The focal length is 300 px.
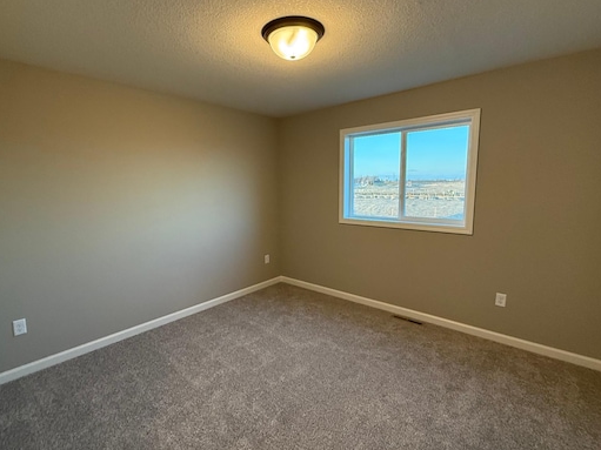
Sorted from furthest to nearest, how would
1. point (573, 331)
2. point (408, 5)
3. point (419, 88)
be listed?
1. point (419, 88)
2. point (573, 331)
3. point (408, 5)

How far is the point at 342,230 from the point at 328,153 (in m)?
0.93

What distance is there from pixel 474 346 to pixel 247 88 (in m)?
3.01

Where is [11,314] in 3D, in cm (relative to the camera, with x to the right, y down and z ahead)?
(-209, 64, 208)

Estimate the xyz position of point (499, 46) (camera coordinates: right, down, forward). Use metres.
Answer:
(1.31, -1.19, 2.07)

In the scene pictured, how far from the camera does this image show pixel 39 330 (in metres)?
2.21

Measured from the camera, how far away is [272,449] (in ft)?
5.25

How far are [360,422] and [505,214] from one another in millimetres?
1973

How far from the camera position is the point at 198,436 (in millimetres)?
1663

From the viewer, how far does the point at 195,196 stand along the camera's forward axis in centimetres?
317

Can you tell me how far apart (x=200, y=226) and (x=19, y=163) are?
1564 millimetres

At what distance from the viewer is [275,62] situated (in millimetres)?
2222

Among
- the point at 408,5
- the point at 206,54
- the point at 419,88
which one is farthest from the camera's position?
the point at 419,88

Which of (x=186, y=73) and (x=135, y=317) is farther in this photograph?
(x=135, y=317)

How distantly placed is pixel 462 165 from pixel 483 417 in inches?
77.3

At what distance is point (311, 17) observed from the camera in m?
1.64

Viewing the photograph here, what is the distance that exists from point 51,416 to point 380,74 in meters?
3.31

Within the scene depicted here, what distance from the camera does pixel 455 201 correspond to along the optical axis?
2884 millimetres

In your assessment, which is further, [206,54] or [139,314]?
[139,314]

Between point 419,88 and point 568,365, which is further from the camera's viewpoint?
point 419,88

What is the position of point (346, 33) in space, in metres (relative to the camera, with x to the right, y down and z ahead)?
(0.27, -1.16, 1.83)

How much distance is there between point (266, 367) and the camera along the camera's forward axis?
91.0 inches

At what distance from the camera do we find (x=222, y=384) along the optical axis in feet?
6.87
